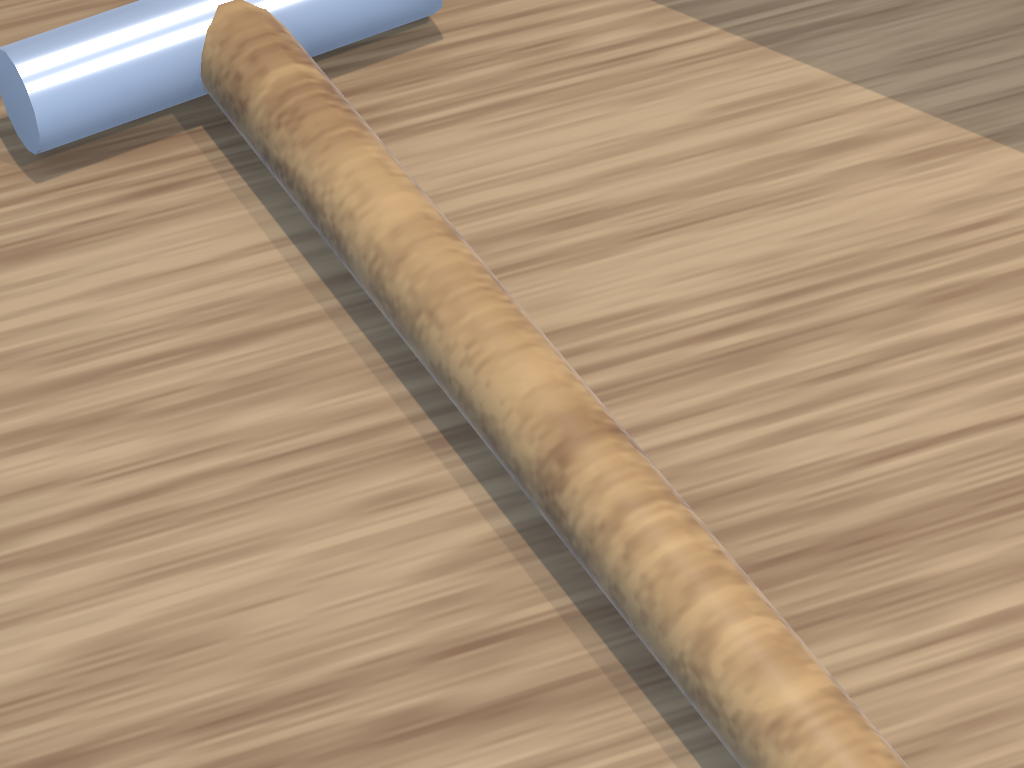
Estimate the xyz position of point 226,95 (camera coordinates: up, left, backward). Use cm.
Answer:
(6.9, 6.8, -70.8)

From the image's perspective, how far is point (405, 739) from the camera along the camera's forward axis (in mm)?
591

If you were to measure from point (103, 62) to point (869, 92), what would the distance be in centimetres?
18.8

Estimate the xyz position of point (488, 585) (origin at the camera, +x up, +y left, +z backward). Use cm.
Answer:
(-4.2, 0.5, -62.0)

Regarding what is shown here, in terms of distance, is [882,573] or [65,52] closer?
[882,573]

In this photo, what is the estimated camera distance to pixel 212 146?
2.363 feet

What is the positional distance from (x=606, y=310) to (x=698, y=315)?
2.1cm

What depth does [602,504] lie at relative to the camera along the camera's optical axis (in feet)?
1.98

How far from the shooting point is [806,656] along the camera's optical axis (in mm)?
576

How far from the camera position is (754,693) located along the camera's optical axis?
0.57m

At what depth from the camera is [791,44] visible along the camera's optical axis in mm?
748

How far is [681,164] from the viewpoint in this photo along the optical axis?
715 millimetres

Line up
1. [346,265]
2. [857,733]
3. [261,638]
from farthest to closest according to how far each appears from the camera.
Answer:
[346,265] → [261,638] → [857,733]

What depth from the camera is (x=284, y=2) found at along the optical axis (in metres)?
0.72

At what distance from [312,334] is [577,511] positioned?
9.6cm

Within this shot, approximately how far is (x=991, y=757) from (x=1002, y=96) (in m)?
0.21

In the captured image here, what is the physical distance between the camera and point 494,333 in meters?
0.64

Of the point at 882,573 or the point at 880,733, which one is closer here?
the point at 880,733

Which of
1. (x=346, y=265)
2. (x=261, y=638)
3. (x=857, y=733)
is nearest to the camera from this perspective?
(x=857, y=733)

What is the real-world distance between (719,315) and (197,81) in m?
0.14

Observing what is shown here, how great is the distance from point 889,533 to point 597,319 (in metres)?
0.09

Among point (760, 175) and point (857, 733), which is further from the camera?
point (760, 175)

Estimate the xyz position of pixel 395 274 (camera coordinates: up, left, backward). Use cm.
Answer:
(2.4, 2.6, -65.6)
